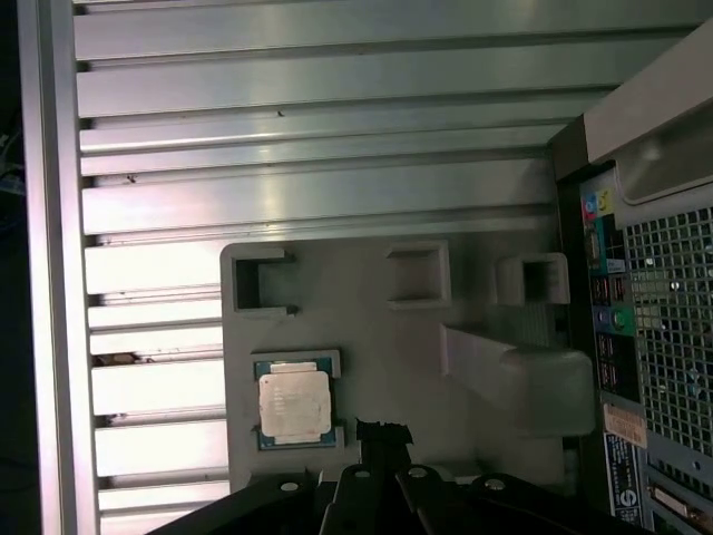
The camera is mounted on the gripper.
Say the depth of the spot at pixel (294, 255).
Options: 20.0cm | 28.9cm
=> 28.9cm
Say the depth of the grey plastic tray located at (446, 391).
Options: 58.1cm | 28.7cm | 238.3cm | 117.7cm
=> 28.7cm
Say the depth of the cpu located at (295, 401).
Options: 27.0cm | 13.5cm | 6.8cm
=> 27.0cm
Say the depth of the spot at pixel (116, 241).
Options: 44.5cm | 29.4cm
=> 29.4cm
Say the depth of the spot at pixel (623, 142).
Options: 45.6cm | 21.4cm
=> 21.4cm
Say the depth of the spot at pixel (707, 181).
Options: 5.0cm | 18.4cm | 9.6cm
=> 18.4cm
